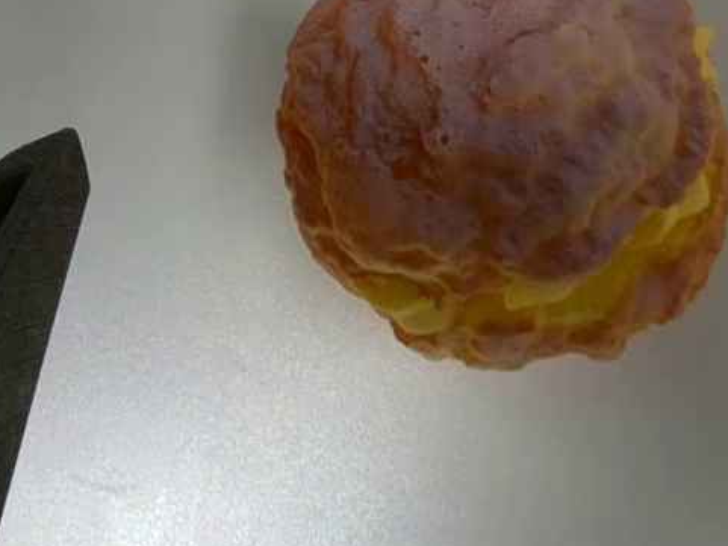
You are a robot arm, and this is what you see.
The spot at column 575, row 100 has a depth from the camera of thirteen centimetres.
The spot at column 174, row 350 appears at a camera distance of twenty centimetres.
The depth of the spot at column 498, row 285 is fourteen centimetres.
